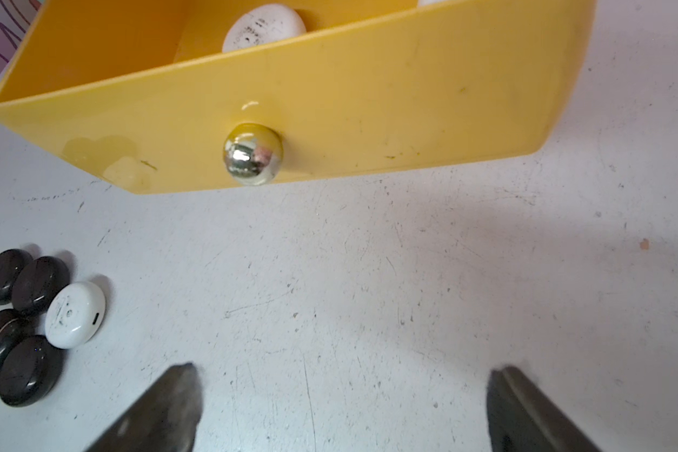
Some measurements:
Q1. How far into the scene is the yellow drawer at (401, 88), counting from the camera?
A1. 11.5cm

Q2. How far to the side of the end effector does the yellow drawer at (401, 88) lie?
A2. right 1.5cm

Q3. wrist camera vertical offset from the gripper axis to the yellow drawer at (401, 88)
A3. up 6.1cm

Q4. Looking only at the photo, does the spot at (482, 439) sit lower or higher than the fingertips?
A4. lower

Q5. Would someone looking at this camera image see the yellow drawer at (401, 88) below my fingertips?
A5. no

